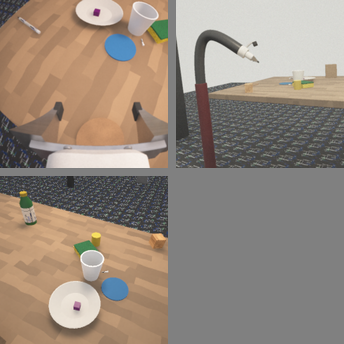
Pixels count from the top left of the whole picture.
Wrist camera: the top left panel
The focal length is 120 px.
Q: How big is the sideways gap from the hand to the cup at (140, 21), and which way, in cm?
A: right by 10.6
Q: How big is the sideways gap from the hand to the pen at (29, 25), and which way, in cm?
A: left by 20.6
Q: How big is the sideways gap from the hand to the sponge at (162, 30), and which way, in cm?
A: right by 20.1
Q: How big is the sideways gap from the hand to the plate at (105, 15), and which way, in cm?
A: right by 2.4
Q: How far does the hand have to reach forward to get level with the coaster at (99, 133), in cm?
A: 5.5
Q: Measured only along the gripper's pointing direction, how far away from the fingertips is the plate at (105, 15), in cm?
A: 31.9
